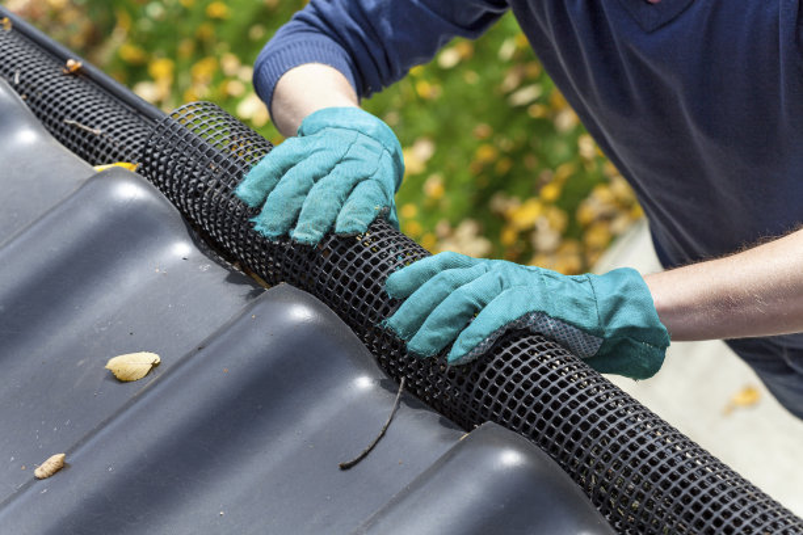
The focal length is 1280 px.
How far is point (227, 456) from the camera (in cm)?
92.4
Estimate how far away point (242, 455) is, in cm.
92.4
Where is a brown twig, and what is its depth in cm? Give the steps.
Position in the image: (381, 433)
Opposite edges: (348, 468), (403, 376)
Apparent size = √((403 − 348)² + (468 − 376)²) = 107 px
Real size ≈ 7.6 cm
Depth = focal length × real size ÷ apparent size = 1280 × 7.6 ÷ 107 = 90.9 cm
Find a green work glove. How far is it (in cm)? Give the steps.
Position in the image: (526, 306)
Opposite edges: (387, 290), (665, 329)
Apparent size = √((665 − 387)² + (329 − 290)²) = 281 px
Real size ≈ 21.8 cm
Depth = focal length × real size ÷ apparent size = 1280 × 21.8 ÷ 281 = 99.3 cm
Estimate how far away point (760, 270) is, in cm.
101.1
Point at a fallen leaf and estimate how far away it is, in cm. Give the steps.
Position in the image: (133, 365)
Opposite edges: (106, 369), (160, 359)
Apparent size = √((160 − 106)² + (369 − 359)²) = 55 px
Real size ≈ 4.1 cm
Depth = focal length × real size ÷ apparent size = 1280 × 4.1 ÷ 55 = 95.4 cm
